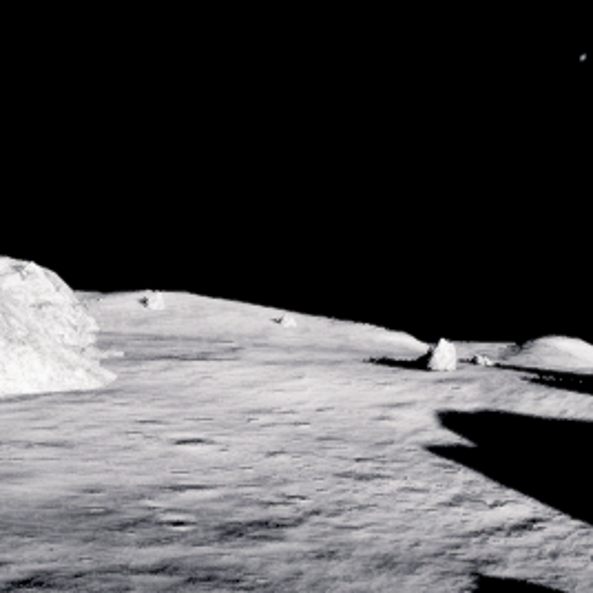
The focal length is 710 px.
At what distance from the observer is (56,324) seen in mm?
39781

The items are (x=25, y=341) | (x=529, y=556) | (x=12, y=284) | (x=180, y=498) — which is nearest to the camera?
(x=529, y=556)

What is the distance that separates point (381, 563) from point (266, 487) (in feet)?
20.3

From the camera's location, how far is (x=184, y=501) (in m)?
17.2

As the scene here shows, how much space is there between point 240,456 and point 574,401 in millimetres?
19238

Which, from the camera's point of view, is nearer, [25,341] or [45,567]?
[45,567]

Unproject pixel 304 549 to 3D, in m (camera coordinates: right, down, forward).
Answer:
(0.15, 5.36, 14.15)

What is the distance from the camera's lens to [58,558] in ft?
39.3

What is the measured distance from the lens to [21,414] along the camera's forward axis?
26.3 m

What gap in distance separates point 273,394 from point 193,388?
3749 millimetres

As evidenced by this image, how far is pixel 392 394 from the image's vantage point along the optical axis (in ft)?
112

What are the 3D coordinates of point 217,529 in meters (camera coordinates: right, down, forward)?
(-1.73, 5.15, 14.91)

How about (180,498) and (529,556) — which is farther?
(180,498)

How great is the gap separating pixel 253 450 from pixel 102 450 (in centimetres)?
495

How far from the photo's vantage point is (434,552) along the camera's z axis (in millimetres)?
15121

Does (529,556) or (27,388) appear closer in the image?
(529,556)

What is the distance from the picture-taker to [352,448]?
25.6 metres

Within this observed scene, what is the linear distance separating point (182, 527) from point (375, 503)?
21.0 ft

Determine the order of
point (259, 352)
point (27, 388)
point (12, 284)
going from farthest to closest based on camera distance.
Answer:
1. point (259, 352)
2. point (12, 284)
3. point (27, 388)

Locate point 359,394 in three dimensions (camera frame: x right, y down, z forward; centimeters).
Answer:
(306, 492, 3380)

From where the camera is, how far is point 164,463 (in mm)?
21047

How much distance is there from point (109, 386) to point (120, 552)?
813 inches

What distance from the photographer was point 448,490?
21.6 meters
